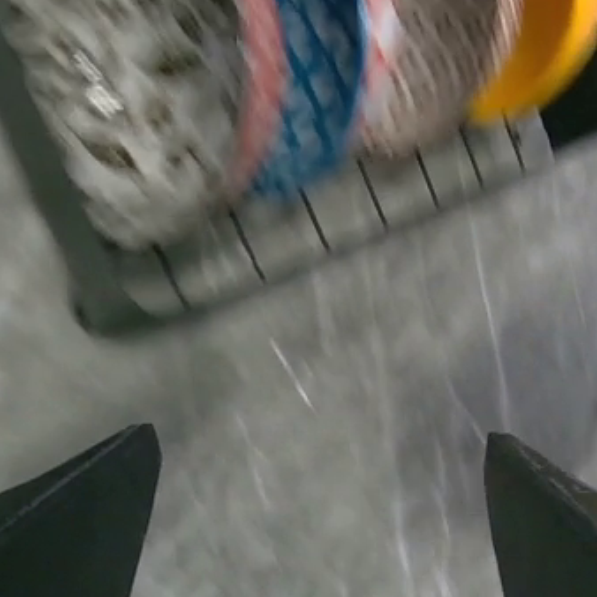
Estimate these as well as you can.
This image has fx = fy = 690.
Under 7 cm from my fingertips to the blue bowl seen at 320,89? nope
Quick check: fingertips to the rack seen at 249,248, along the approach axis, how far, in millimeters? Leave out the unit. 157
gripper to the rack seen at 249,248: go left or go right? left
